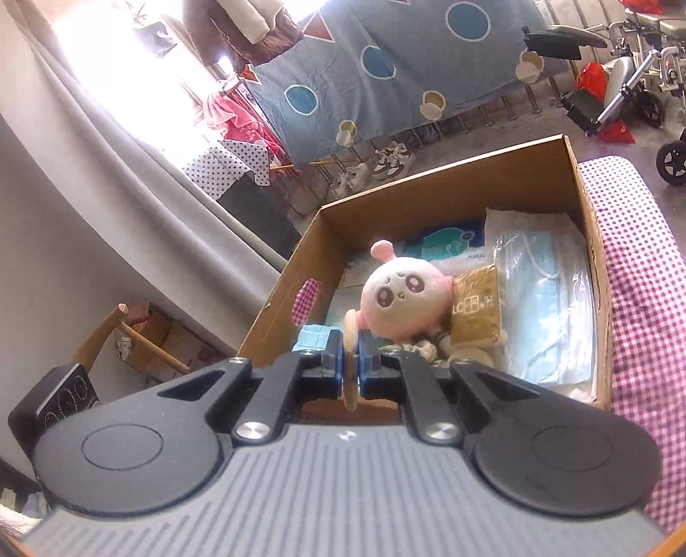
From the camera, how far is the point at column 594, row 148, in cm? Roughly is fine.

Roughly 98 cm.

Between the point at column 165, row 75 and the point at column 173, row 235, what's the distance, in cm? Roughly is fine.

Close to 170 cm.

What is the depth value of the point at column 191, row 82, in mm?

2077 mm or so.

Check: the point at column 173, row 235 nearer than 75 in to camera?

yes

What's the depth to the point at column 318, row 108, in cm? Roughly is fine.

Estimated at 189 cm.

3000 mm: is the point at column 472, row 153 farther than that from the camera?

no

